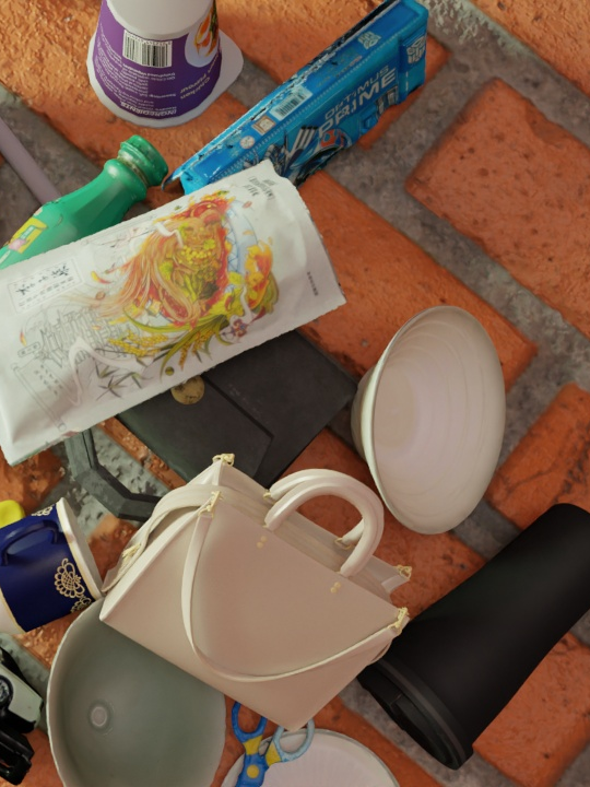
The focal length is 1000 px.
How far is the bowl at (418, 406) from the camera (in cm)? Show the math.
Endpoints: (429, 307), (429, 534)
Physical span ≈ 17.8 cm
Apparent span = 534 − 307 = 227 px
Distance from the camera = focal length × physical span / apparent span = 1000 × 17.8 / 227 = 78.4 cm
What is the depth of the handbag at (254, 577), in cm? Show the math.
Endpoints: (155, 506), (389, 646)
Physical span ≈ 19.2 cm
Apparent span = √((389 − 155)² + (646 − 506)²) = 273 px
Distance from the camera = focal length × physical span / apparent span = 1000 × 19.2 / 273 = 70.3 cm
